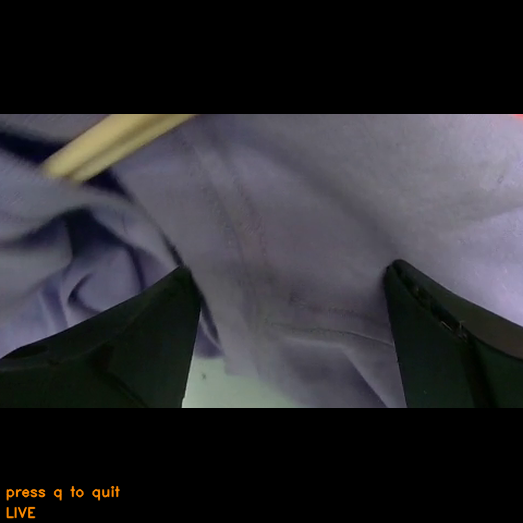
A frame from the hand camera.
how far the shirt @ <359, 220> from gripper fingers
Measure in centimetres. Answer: I estimate 3.4 cm.
